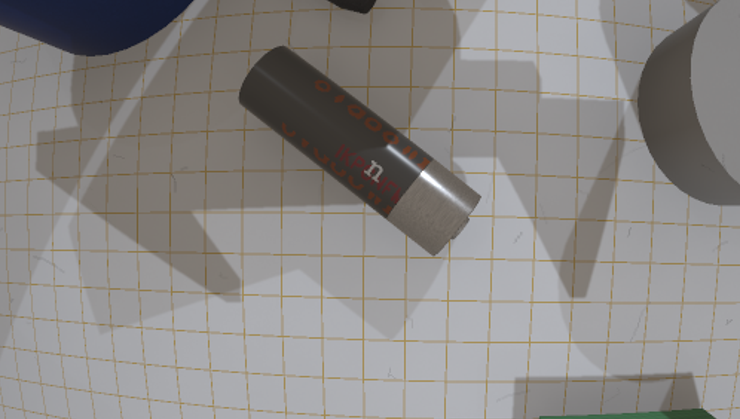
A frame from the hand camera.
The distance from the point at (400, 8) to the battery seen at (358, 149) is 5cm.
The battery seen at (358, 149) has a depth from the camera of 14cm.
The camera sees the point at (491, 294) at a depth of 15cm.
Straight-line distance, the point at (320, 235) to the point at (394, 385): 5cm.
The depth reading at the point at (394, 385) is 16cm.
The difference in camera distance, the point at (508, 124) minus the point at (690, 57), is 4cm.
